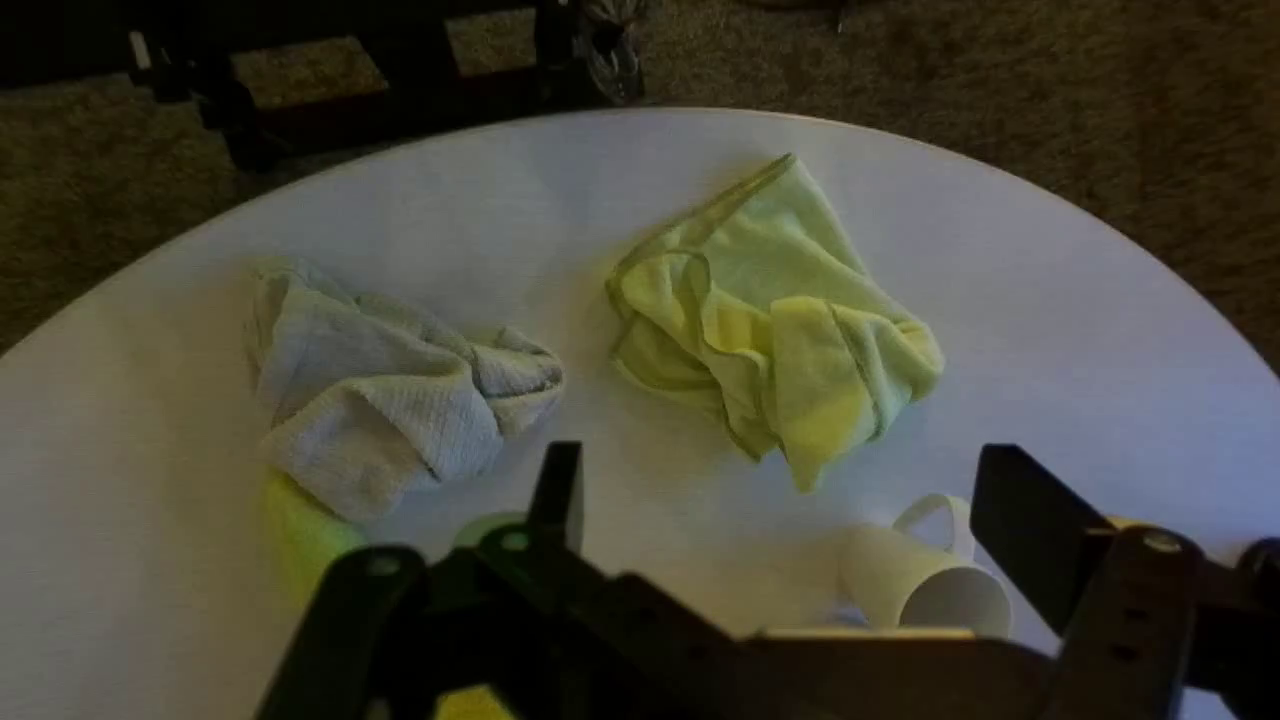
Q: Grasp planning: width of the grey cloth?
A: 5.9 inches
Q: I want to know how far the grey cloth is from the camera.
A: 16.8 inches
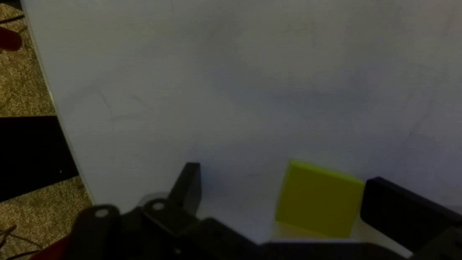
Q: Grasp planning: width of the square yellow block?
A: 1.4 inches
Q: I want to know how far the square yellow block is from the camera.
A: 5.5 inches
